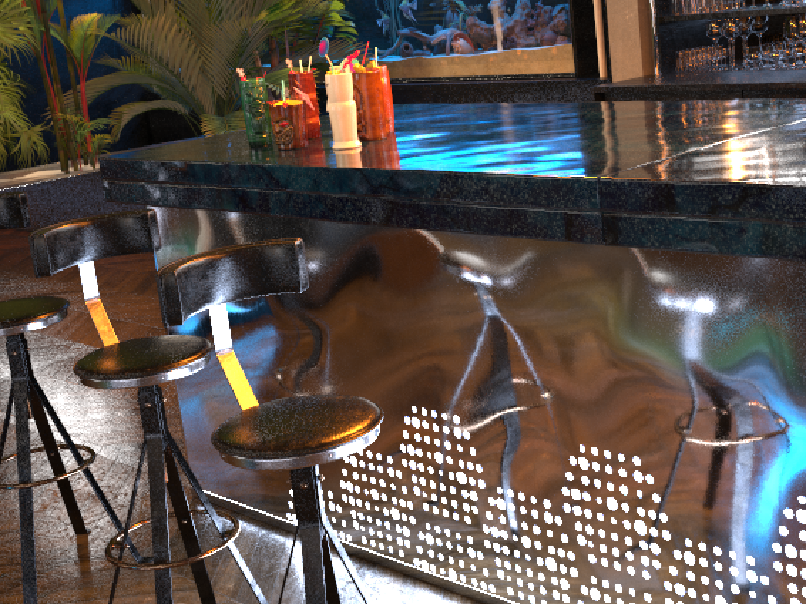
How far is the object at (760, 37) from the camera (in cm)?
595.3
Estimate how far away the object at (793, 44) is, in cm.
556.8
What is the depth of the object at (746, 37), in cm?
587.5
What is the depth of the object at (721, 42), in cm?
587.1
